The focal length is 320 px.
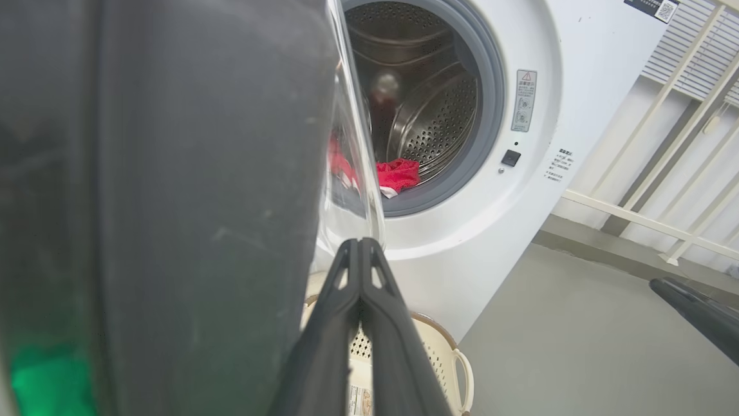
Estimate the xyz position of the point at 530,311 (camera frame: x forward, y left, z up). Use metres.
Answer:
(0.964, -0.483, -0.310)

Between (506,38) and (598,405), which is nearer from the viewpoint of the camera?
(506,38)

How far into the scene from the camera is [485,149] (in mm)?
478

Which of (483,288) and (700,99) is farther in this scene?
(700,99)

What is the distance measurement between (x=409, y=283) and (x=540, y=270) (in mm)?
820

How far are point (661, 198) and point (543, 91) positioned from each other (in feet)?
4.997

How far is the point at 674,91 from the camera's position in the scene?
1243 mm

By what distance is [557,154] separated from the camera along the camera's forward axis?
0.462 metres

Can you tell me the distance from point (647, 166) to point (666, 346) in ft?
2.566

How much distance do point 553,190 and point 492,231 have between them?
0.361ft

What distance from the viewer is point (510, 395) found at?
69.1cm

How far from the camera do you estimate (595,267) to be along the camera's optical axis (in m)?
1.348

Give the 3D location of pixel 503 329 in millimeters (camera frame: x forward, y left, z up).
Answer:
(860, -359, -325)

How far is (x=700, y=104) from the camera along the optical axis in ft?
4.160

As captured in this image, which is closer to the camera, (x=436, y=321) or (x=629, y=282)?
(x=436, y=321)

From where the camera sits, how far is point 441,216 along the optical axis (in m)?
0.542

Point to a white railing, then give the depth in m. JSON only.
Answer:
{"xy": [655, 106], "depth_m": 1.238}

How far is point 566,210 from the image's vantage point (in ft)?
5.095
